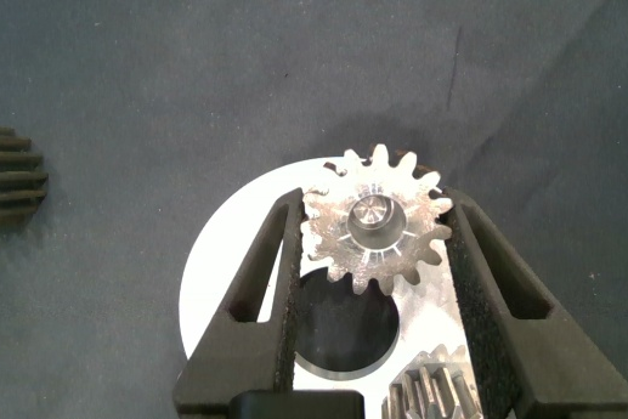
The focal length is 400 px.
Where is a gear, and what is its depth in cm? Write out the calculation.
Position in the image: (371, 228)
Endpoints: (307, 214), (443, 225)
Apparent size = sqrt((443 - 307)**2 + (225 - 214)**2) = 136 px
Physical size ~ 3.7 cm
Depth = focal length * physical size / apparent size = 400 * 3.7 / 136 = 10.9 cm
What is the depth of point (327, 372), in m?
0.17
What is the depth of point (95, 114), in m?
0.17
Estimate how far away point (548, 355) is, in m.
0.07
